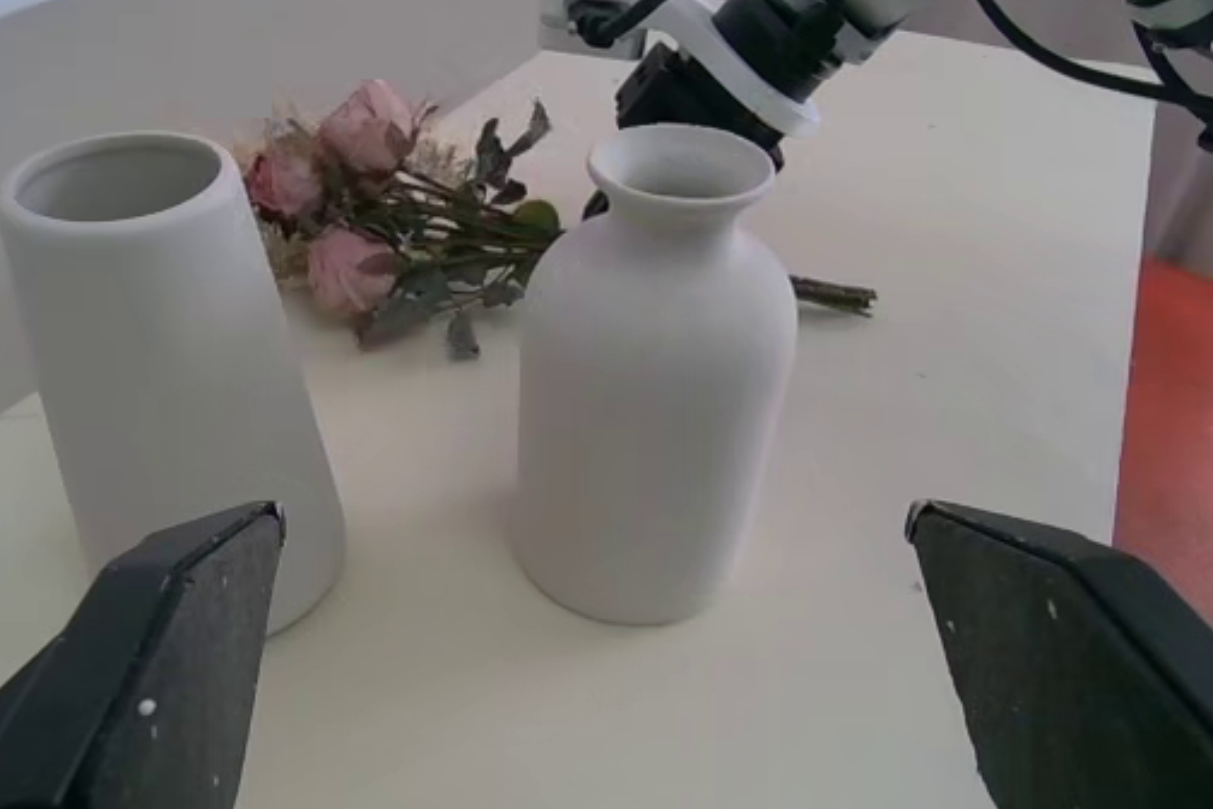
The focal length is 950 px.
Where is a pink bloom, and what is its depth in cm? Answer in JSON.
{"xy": [350, 270], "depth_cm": 42.1}
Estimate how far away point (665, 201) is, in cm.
22.3
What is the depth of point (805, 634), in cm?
30.0
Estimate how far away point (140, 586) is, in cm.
7.5
